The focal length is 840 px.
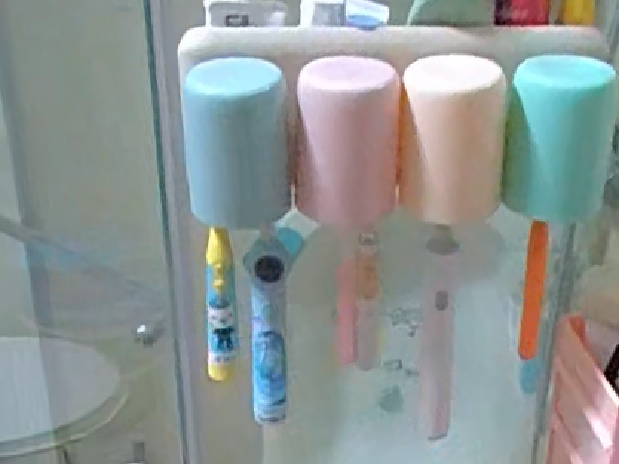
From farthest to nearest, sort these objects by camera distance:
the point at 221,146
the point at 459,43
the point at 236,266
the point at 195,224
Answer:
the point at 195,224, the point at 221,146, the point at 236,266, the point at 459,43

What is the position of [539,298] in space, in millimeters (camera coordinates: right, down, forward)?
(174, 51, 635)

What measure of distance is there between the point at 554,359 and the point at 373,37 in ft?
1.08

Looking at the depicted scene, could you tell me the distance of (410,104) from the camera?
21.10 inches

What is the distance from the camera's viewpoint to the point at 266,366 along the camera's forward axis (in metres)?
0.63

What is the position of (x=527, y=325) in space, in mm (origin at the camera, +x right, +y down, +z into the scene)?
(168, 72, 646)

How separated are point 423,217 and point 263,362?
166mm

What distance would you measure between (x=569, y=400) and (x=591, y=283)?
14.56 inches

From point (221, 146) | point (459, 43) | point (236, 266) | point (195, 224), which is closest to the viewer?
point (459, 43)

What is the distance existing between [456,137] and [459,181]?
3.8cm

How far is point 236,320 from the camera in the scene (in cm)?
60.9

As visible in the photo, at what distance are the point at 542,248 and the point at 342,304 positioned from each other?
151 millimetres

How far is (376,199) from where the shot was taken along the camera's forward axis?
56.9cm

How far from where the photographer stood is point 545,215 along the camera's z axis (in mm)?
579

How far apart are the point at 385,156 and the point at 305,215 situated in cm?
6.5

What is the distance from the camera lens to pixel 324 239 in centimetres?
57.4

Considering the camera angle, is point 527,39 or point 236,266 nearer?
point 527,39

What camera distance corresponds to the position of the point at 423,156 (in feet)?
1.83

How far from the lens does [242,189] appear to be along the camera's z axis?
767 millimetres

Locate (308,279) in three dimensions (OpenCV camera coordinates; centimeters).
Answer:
(-0.1, 3.4, 59.5)

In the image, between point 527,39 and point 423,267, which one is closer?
point 527,39

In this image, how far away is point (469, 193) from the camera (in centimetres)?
57.8
